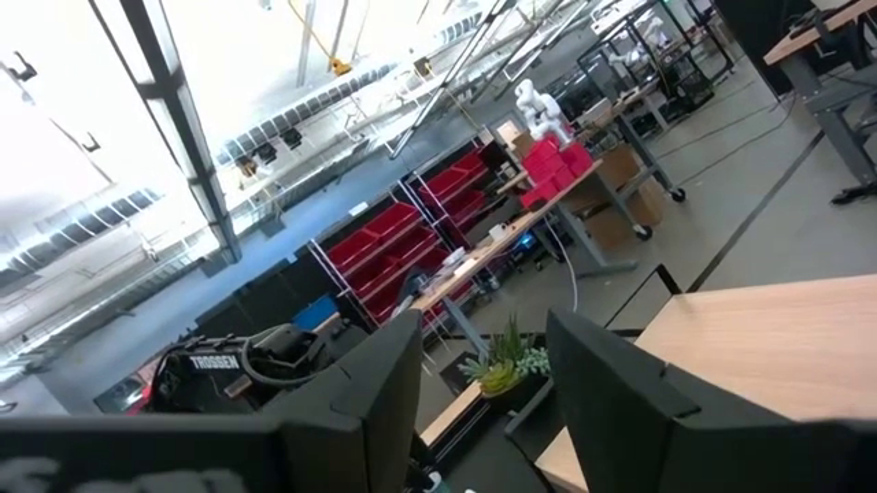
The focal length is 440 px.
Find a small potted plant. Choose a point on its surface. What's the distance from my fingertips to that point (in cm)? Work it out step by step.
Where the fingertips would meet: at (483, 324), depth: about 10.9 cm
Small potted plant: at (510, 371), depth: about 67.6 cm
Ahead = object depth - fingertip depth = 67.6 - 10.9 = 56.7 cm
Right of the fingertips: about 9.6 cm
Down from the fingertips: about 16.8 cm
Distance = sqrt(ahead^2 + right^2 + down^2) = sqrt(56.7^2 + 9.6^2 + 16.8^2) = 59.9 cm
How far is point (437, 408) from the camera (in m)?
3.228
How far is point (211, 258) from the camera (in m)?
4.444
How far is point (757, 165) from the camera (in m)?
3.265
